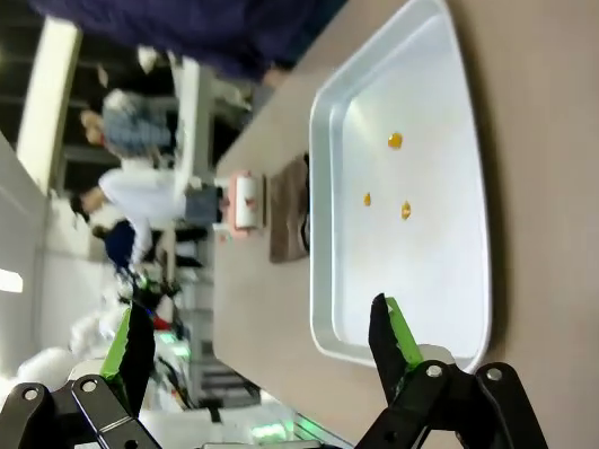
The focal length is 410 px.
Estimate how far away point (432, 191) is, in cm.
36.2
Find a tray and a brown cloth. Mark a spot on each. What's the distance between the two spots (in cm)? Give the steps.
Tray: at (403, 87), depth ≈ 41.7 cm
Brown cloth: at (287, 186), depth ≈ 70.0 cm
Offset across the image ≈ 14.7 cm
Depth offset = 70.0 − 41.7 = 28.3 cm
Straight-line distance = √(offset across the image² + depth offset²) = √(14.7² + 28.3²) = 31.9 cm
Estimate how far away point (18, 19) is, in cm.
515.8
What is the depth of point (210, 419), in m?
0.91
